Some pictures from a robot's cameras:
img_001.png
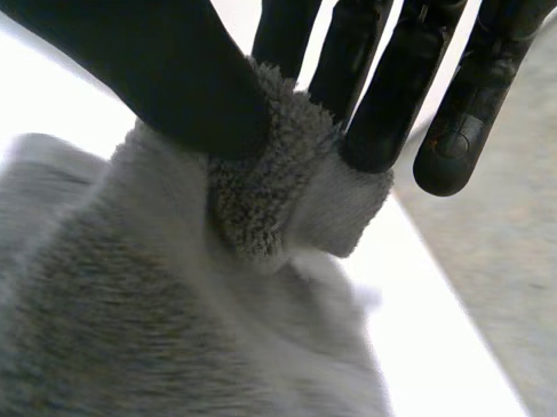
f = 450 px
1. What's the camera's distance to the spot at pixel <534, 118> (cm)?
67.9 cm
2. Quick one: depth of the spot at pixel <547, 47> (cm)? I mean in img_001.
71.3 cm
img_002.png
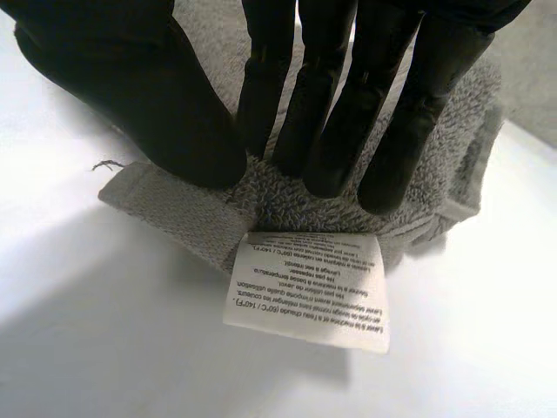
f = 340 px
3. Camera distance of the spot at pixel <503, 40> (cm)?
58.1 cm
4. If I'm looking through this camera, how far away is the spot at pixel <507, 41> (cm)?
57.9 cm
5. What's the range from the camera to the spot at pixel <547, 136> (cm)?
60.1 cm
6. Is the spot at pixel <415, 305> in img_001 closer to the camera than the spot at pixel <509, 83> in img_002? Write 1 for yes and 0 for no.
1
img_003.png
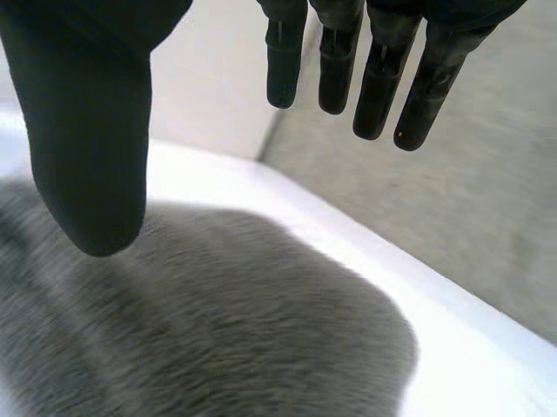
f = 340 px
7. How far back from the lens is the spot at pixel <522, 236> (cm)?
53.6 cm
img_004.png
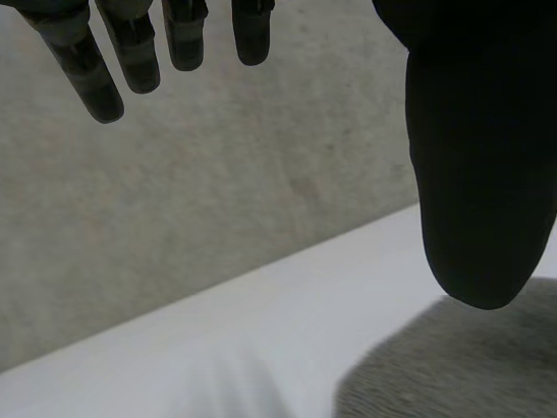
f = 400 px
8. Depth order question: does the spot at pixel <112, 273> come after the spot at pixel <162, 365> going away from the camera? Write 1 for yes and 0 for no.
1
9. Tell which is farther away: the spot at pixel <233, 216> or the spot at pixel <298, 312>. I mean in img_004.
the spot at pixel <233, 216>
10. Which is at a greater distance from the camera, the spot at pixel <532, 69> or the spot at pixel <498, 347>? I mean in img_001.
the spot at pixel <532, 69>
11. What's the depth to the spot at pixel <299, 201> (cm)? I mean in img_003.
67.5 cm
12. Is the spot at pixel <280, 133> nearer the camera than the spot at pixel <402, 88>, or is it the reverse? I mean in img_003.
the spot at pixel <402, 88>
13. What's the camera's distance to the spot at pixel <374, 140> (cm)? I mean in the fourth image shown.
71.5 cm
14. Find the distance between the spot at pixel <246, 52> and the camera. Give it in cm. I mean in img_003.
72.9 cm
